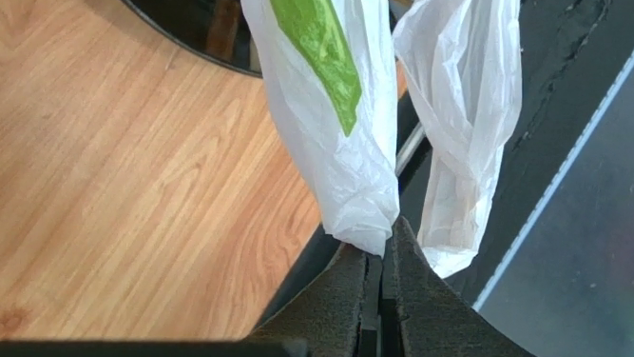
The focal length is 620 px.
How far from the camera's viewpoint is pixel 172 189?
0.288 m

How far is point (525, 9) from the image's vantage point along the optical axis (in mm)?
352

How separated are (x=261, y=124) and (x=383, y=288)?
203mm

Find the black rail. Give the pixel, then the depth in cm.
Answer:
(597, 49), 39.6 cm

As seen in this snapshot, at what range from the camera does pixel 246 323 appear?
13.39 inches

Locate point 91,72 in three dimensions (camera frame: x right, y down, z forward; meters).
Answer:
(-0.087, -0.042, 0.250)

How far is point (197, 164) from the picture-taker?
0.289 m

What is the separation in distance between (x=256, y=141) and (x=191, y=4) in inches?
3.21

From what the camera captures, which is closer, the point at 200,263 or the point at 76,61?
the point at 76,61

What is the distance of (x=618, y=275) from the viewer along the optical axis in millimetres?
533

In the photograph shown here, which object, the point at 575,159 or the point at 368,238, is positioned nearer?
the point at 368,238

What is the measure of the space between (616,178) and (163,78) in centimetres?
36.7

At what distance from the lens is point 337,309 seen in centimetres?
9.2

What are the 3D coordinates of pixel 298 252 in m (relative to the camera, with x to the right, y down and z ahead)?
(-0.009, 0.040, 0.340)

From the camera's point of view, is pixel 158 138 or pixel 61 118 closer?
pixel 61 118

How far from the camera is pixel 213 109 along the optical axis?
28.2 centimetres

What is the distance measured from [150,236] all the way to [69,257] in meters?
0.034

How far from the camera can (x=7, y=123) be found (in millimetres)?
243
